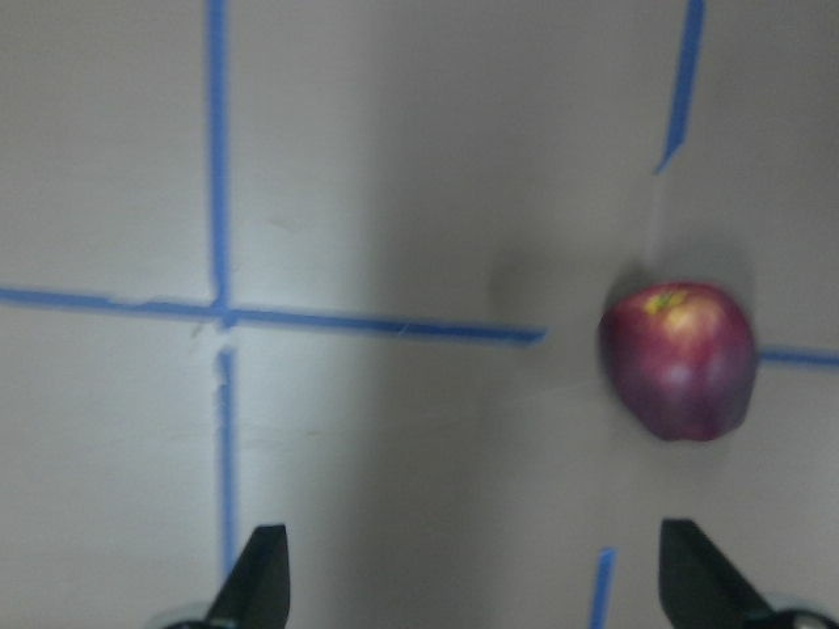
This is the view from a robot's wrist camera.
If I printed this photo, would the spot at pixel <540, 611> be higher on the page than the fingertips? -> No.
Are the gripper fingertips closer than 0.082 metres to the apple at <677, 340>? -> No.
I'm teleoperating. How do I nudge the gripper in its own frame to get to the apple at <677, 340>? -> 0.108 metres right, 0.032 metres up, 0.135 metres forward.
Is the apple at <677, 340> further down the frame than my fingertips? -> No.
